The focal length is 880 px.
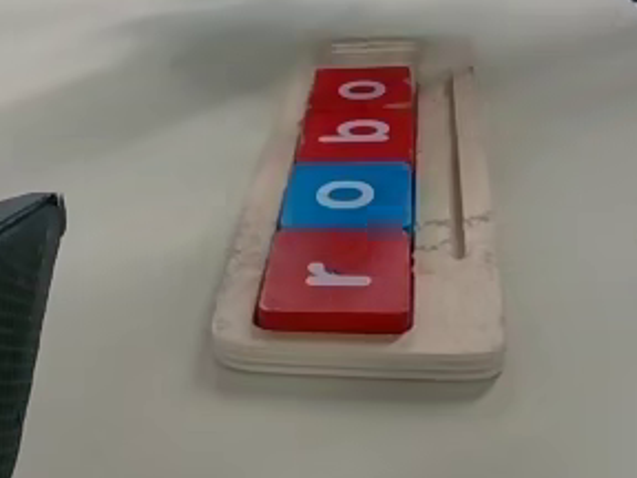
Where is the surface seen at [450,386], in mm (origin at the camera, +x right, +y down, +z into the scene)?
(25, 28, 171)

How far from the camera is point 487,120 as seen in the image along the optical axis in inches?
10.29

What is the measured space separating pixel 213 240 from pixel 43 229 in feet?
0.394

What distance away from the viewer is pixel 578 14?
320 millimetres

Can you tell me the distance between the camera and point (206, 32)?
13.07 inches

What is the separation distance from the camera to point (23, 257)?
0.089 meters

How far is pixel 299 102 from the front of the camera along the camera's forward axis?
270mm

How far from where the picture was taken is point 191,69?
303mm

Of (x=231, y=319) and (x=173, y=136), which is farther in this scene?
(x=173, y=136)

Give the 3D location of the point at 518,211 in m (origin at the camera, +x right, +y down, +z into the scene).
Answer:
(0.050, -0.007, 0.220)

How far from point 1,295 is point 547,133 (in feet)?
0.655

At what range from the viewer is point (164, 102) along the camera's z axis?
28.4 centimetres

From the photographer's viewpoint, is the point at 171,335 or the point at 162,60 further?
the point at 162,60

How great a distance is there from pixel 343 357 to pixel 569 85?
5.79 inches

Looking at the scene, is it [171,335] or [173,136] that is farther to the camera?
[173,136]

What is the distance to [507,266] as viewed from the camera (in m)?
0.200

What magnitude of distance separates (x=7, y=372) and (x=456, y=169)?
163mm

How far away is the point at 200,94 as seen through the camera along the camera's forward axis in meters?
0.288

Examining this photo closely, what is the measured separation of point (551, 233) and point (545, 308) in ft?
0.095

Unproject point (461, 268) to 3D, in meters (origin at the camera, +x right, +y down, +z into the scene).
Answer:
(0.031, 0.006, 0.192)

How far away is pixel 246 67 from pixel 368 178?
10.0 centimetres
